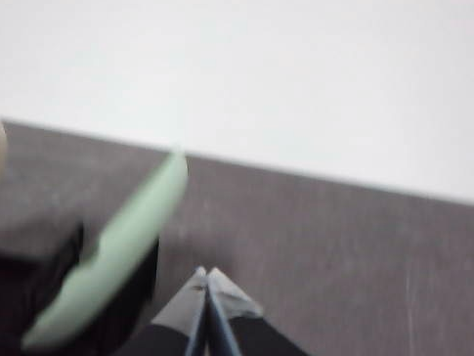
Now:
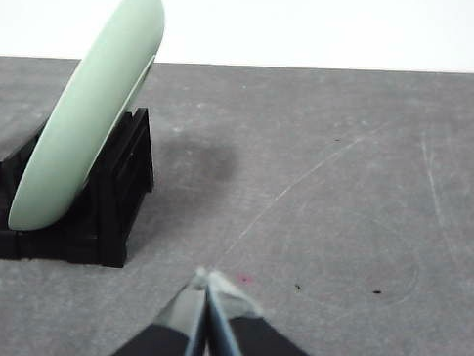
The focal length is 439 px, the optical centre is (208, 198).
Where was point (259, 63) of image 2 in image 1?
[266, 164]
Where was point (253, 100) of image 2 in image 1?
[256, 206]
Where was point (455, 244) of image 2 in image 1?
out of view
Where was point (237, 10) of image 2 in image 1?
[251, 117]
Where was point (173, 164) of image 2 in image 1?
[175, 270]
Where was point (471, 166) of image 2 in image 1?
[449, 312]
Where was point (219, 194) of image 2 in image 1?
hidden
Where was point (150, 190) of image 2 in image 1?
[150, 300]
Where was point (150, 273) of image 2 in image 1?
out of view
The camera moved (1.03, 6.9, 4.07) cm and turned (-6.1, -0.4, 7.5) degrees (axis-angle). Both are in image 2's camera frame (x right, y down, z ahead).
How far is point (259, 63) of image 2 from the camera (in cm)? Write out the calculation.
In image 1: (266, 164)
Lens distortion: small
Corrected for the turn = (266, 164) rotated by (6.1, 0.4, -7.5) degrees = (262, 109)
Disparity in y = 109 - 63 = 46 px
Pixels from centre = 109 - 198 = -89 px
Depth = (focal length × move down - pixels from centre × move ahead) / disparity = (439 × 6.9 - (-89) × 4.07) / 46 = (3029.1 - (-362.23)) / 46 = 3391.33 / 46 = 73.7 cm
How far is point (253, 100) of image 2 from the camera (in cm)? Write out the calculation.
In image 1: (256, 206)
Lens distortion: small
Corrected for the turn = (256, 206) rotated by (6.1, 0.4, -7.5) degrees = (257, 153)
Disparity in y = 153 - 100 = 53 px
Pixels from centre = 153 - 198 = -45 px
Depth = (focal length × move down - pixels from centre × move ahead) / disparity = (439 × 6.9 - (-45) × 4.07) / 53 = (3029.1 - (-183.15)) / 53 = 3212.25 / 53 = 60.6 cm
